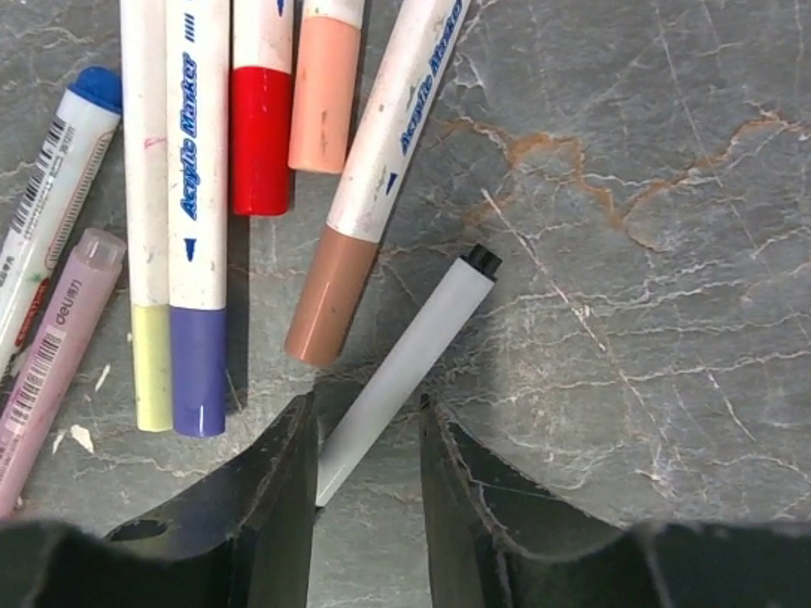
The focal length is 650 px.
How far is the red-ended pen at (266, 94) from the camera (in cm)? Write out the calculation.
True size ≈ 1.3 cm
Edge pixels: (232, 94), (292, 95)
Size in pixels = sqrt((292 - 232)^2 + (95 - 94)^2) = 60 px
Depth = focal length * true size / size in pixels = 650 * 1.3 / 60 = 14.1 cm
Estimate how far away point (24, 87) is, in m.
0.147
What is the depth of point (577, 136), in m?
0.140
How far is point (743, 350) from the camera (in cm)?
14.7
